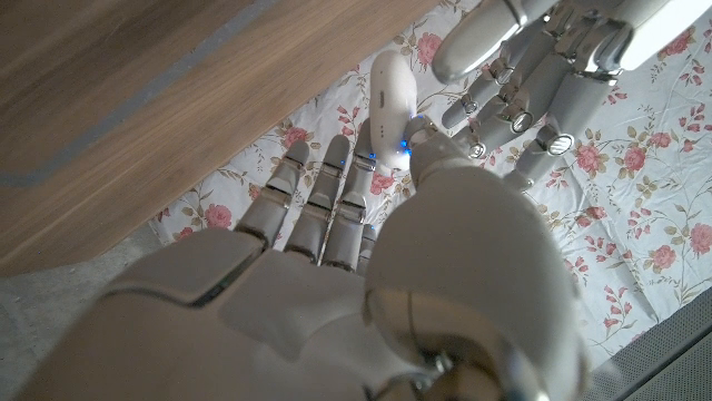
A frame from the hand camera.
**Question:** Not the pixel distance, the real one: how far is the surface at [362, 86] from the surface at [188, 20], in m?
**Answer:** 0.364 m

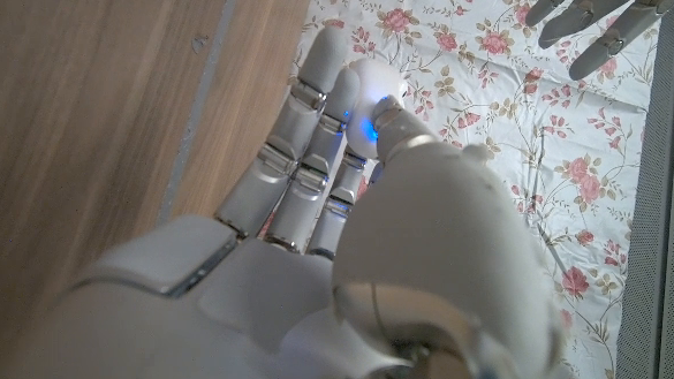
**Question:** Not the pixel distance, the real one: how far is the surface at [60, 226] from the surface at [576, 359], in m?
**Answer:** 0.869 m

